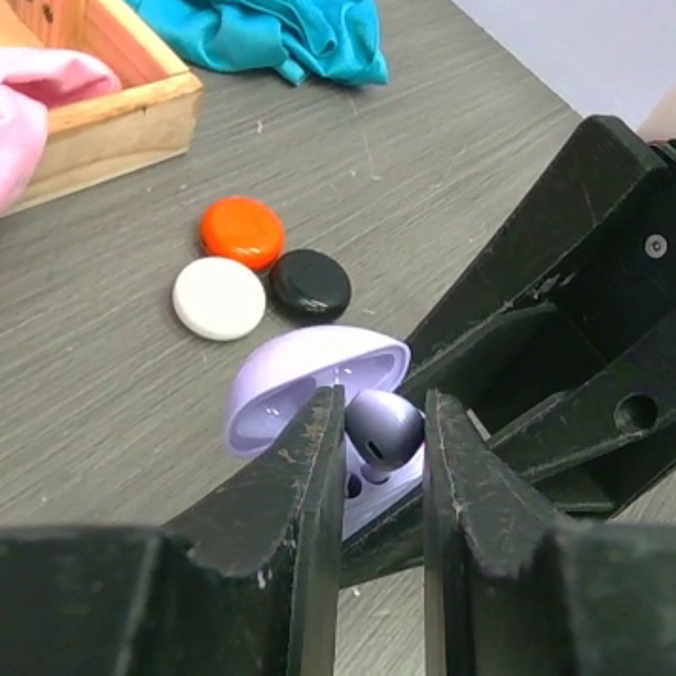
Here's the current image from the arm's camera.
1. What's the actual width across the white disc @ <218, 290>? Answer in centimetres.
4.9
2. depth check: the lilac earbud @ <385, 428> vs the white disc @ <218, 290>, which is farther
white disc
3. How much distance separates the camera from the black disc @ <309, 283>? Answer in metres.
0.427
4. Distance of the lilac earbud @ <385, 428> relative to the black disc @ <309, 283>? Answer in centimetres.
29.5
